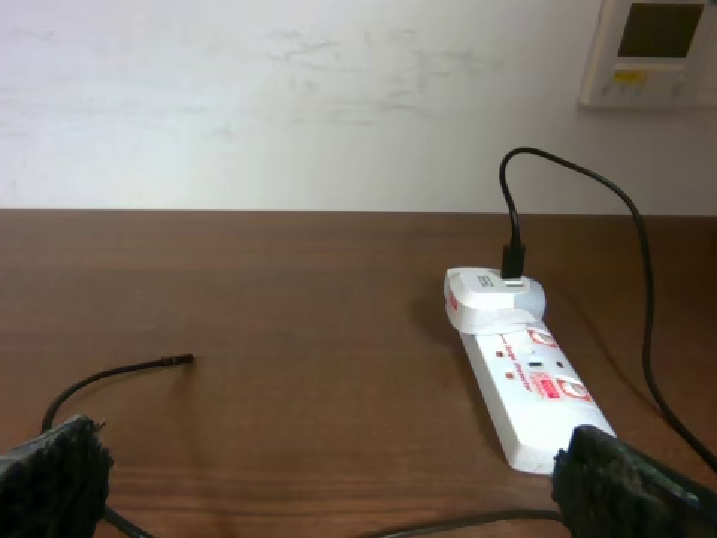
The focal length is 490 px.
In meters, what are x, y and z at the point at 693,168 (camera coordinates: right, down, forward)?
(0.434, -0.131, 0.643)

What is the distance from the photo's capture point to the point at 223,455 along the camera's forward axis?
0.291 meters

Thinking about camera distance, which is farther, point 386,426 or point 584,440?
point 386,426

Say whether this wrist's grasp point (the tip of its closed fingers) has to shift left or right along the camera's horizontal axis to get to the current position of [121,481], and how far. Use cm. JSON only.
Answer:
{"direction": "left", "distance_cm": 13.1}

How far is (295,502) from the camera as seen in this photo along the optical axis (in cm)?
26.7

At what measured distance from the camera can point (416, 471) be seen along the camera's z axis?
292mm

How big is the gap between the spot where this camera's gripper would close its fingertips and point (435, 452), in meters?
0.230

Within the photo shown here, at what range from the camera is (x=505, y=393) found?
31.7cm

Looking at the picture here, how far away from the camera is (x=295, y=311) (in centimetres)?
42.8

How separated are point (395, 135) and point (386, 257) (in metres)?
0.161

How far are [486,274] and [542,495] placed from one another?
0.162 meters

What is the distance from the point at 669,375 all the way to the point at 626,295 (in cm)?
11.8

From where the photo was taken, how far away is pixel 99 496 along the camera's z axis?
3.59 inches

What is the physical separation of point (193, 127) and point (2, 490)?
551 millimetres

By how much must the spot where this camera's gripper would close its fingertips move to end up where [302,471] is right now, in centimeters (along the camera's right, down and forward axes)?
(-2.9, 8.5, 19.1)

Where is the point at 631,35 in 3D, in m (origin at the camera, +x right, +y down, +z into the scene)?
(0.296, -0.255, 0.536)

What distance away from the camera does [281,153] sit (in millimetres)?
584

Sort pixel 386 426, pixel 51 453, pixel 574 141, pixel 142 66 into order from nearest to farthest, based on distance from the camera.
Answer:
pixel 51 453
pixel 386 426
pixel 142 66
pixel 574 141

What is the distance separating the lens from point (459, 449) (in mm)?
308

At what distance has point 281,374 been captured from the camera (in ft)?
1.172

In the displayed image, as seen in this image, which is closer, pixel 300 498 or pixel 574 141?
pixel 300 498

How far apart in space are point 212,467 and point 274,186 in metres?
0.391

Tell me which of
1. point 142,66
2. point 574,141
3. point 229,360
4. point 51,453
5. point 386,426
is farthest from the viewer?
point 574,141

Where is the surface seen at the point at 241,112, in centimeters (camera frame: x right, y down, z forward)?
(-13.6, -18.1, 55.5)

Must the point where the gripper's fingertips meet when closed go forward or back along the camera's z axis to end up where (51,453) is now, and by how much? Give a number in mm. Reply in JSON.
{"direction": "back", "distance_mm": 19}

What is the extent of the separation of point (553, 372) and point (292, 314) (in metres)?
0.212

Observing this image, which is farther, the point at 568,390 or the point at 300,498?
the point at 568,390
